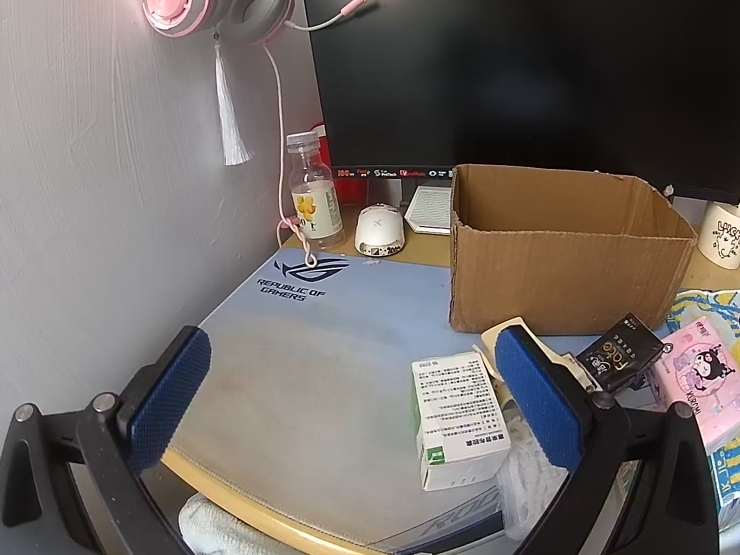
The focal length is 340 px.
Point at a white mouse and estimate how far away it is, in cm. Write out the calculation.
Position in the image: (380, 222)
Edges: (356, 230), (403, 230)
Size in the image = 403 - 356 = 47 px
Physical size: about 6.0 cm
Depth = focal length * physical size / size in the image = 340 * 6.0 / 47 = 43.4 cm
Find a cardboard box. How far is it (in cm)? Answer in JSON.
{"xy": [569, 252], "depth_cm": 20.6}
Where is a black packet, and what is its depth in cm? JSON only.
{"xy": [618, 358], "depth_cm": 18.0}
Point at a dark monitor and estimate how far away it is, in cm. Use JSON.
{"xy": [544, 19], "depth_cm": 24.7}
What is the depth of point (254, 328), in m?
0.314
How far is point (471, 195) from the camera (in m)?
0.367
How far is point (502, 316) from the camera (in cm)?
25.2
